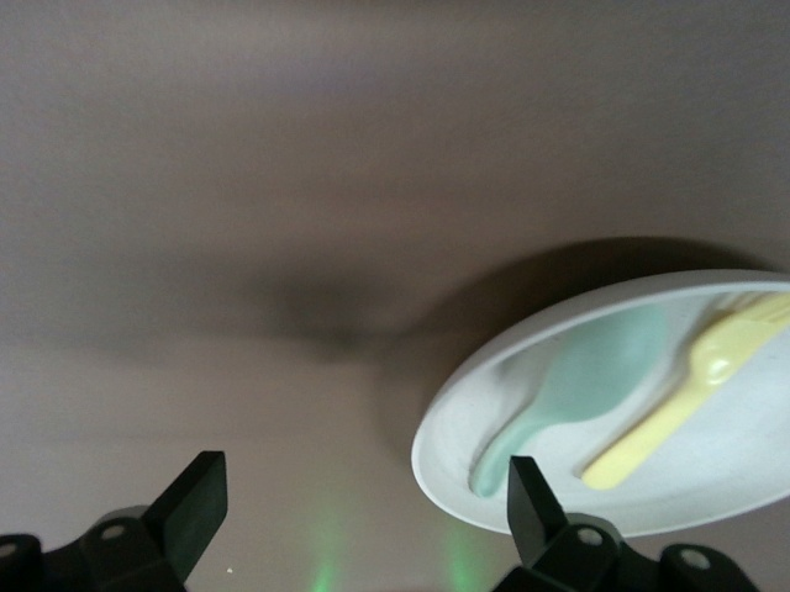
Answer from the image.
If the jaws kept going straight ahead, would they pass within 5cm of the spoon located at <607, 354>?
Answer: no
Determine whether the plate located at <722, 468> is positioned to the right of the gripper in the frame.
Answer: yes
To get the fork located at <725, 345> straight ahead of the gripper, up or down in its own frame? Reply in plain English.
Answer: For pointing at the fork located at <725, 345>, the required vertical shift in the gripper's own frame is up.
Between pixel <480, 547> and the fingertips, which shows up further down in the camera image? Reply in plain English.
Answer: In the camera image, pixel <480, 547> appears further down.
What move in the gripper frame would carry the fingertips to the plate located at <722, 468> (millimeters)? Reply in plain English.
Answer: The fingertips will meet the plate located at <722, 468> after a gripper-frame move of 188mm to the right, 38mm down and 93mm forward.
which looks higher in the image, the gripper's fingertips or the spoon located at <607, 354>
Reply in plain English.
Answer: In the image, the spoon located at <607, 354> appears higher than the gripper's fingertips.
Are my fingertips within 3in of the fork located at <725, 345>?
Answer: no
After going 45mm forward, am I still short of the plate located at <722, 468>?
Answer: yes
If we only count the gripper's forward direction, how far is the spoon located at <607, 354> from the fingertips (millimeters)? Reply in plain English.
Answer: Looking down the gripper's axis, the fingertips are behind the spoon located at <607, 354> by 16mm.
